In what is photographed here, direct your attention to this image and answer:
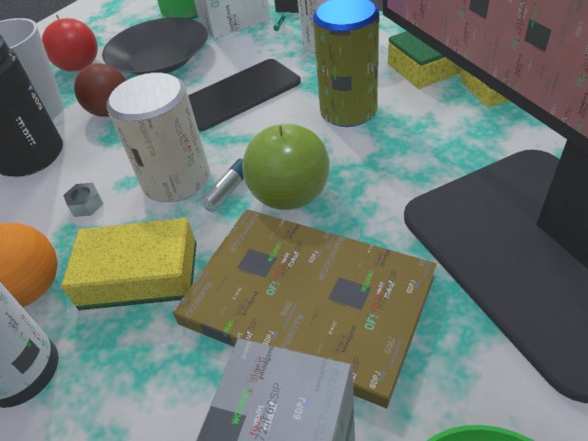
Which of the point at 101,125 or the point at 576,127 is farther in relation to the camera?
the point at 101,125

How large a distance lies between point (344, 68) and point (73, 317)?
34.9 cm

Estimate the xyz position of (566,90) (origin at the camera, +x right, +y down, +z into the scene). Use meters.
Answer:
(0.184, -0.088, 0.351)

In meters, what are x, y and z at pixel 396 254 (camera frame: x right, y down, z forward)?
(0.086, 0.029, 0.431)

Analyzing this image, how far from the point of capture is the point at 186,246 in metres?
0.444

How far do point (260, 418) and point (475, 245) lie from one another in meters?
0.267

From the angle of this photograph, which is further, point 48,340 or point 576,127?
point 48,340

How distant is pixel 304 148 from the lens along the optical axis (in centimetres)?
45.5

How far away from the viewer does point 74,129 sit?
636mm

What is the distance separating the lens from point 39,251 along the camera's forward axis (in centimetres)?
43.0

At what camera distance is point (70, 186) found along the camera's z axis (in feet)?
1.842

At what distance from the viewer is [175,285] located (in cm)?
42.6

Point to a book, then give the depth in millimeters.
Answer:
(312, 298), 411 millimeters

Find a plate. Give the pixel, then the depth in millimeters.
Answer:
[155,45], 754 millimeters

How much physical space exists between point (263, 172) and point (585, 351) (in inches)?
11.15

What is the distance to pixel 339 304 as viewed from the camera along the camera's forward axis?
0.404m

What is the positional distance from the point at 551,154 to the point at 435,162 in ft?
0.358

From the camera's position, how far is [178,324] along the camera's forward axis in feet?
1.400

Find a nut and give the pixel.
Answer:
[83, 199]
